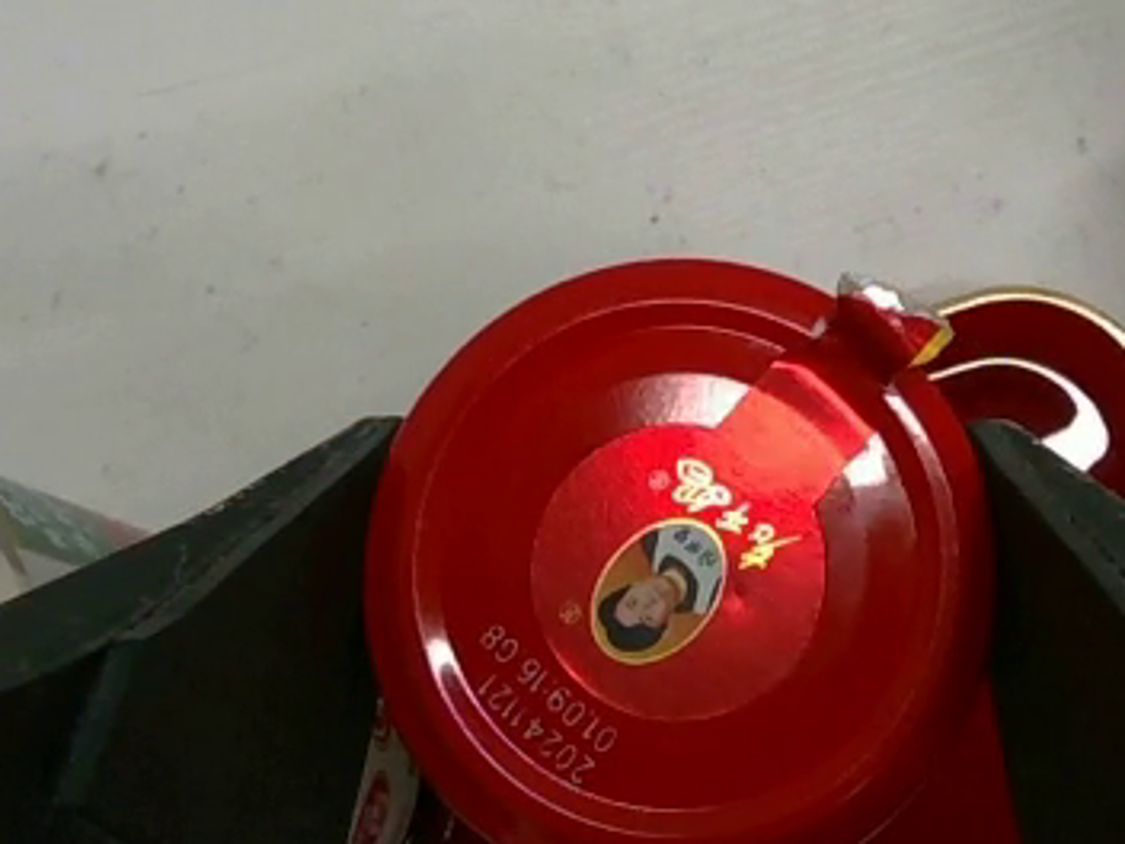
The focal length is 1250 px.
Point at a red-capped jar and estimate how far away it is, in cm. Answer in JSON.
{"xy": [679, 573], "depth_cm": 12.7}
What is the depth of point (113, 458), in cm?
27.4
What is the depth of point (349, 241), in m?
0.291
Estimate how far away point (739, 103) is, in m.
0.302
